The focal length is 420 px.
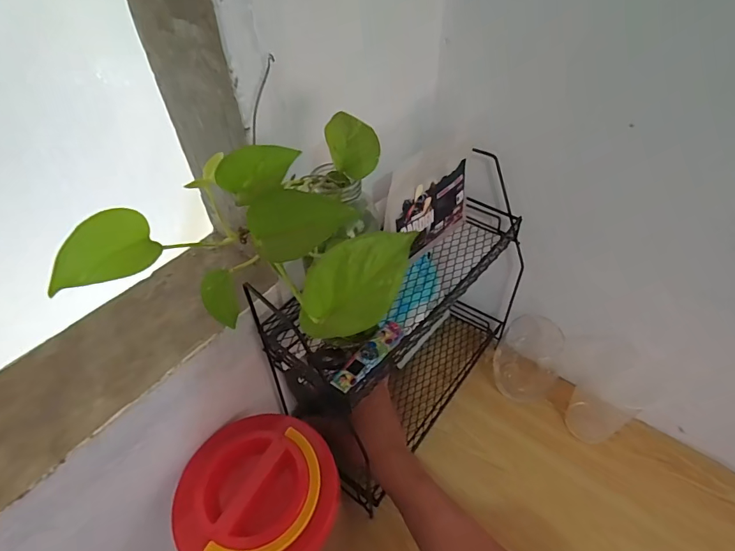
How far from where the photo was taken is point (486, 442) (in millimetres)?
551

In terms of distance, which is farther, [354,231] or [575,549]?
[575,549]

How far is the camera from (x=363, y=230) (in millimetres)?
328

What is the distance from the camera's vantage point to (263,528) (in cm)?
35.1

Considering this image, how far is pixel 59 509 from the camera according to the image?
1.022 feet

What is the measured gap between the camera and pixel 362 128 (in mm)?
295

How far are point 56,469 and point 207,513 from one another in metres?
0.120

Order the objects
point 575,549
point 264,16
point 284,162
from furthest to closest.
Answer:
1. point 575,549
2. point 264,16
3. point 284,162

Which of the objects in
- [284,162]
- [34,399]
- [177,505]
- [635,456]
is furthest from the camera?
[635,456]

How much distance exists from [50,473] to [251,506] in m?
0.149

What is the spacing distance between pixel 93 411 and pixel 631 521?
56.7cm

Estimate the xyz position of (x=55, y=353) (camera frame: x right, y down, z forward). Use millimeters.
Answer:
(-263, 66, 365)

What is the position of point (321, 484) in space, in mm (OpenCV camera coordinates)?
(-41, 188, 380)

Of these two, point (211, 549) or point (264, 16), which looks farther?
point (211, 549)

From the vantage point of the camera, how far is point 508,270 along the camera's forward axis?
56.8cm

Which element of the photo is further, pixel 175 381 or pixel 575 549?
pixel 575 549

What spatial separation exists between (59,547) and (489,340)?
0.529 meters

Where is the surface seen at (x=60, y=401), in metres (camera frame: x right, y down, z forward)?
(-0.233, 0.096, 0.328)

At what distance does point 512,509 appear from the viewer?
0.503m

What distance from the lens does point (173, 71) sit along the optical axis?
0.322 meters

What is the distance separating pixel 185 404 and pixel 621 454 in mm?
519

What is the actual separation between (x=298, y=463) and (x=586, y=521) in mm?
348

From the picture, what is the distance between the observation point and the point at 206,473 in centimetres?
37.4
